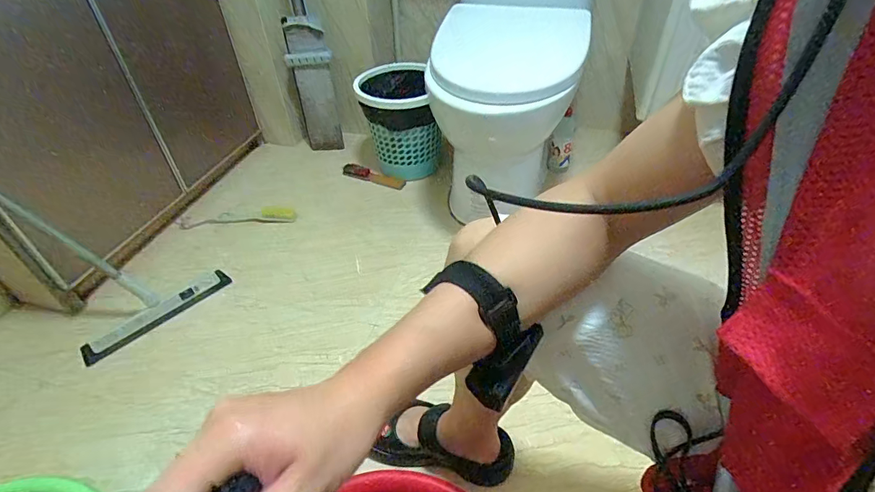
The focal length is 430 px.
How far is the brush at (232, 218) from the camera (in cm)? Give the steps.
Edges: (176, 221), (296, 213)
Actual size across the line of sight ≈ 33.1 cm
Apparent size = sqrt((296 - 176)^2 + (221 - 213)^2) = 120 px
Depth = focal length * actual size / apparent size = 430 * 33.1 / 120 = 118.6 cm
